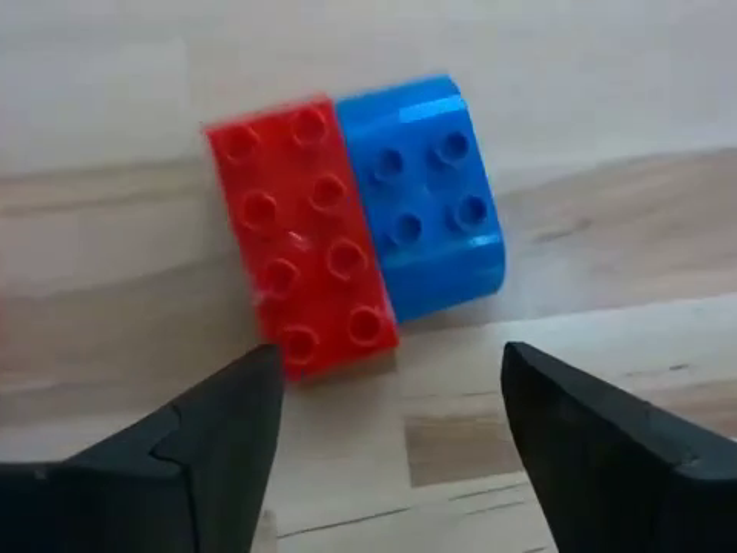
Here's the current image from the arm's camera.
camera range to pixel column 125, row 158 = 133 mm
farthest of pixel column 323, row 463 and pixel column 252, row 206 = pixel column 323, row 463
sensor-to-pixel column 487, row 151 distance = 146 mm
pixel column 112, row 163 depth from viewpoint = 133 mm
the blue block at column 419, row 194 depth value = 115 mm
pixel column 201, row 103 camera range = 136 mm
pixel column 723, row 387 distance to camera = 158 mm
